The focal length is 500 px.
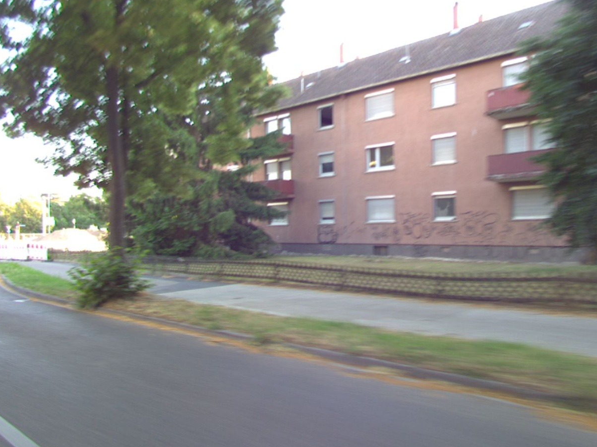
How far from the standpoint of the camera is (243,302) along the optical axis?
427 inches

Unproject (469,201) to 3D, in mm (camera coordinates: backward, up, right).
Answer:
(-22827, 1007, 8027)

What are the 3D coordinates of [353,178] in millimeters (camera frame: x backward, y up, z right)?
(-27827, 2464, 3122)

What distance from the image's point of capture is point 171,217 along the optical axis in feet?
79.2

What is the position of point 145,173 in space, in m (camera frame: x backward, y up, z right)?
(-12.94, 1.23, -3.85)

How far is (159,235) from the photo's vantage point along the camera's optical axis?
25.2 meters

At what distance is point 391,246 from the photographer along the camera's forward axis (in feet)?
85.2

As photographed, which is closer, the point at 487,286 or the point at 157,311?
the point at 157,311

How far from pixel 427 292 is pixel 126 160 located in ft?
24.8

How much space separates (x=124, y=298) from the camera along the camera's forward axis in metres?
11.2

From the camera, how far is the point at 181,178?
505 inches

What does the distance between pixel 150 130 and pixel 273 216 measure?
12760 mm

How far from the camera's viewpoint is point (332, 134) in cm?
2897

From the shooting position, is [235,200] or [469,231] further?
[235,200]

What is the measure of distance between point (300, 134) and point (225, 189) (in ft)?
23.4

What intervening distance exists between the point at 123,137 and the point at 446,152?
16379mm

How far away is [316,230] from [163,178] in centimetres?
1756

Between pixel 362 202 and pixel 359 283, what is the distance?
14.5 metres

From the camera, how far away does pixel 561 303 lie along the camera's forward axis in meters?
8.35

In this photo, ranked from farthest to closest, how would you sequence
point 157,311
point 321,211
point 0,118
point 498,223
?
point 321,211 → point 498,223 → point 0,118 → point 157,311

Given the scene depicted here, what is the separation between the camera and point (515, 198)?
21.4m

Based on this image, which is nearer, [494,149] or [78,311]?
[78,311]

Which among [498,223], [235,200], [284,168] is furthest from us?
[284,168]
